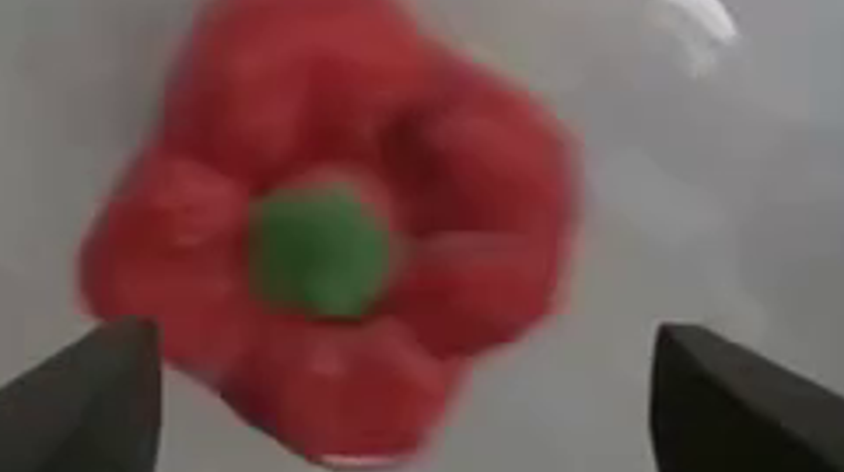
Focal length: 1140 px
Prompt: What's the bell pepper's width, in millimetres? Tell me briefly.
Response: Somewhere near 59 millimetres.

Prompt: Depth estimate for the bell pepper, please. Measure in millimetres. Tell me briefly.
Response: Approximately 152 millimetres.

